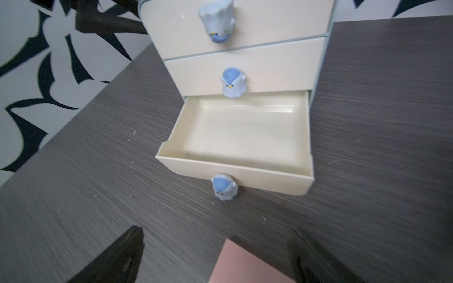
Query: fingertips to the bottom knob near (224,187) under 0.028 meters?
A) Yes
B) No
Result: B
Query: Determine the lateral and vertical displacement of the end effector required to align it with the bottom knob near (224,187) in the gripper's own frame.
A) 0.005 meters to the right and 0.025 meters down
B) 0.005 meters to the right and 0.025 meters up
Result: A
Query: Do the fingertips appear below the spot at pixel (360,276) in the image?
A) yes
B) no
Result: B
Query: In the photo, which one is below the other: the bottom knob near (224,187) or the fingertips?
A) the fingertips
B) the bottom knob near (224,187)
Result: A
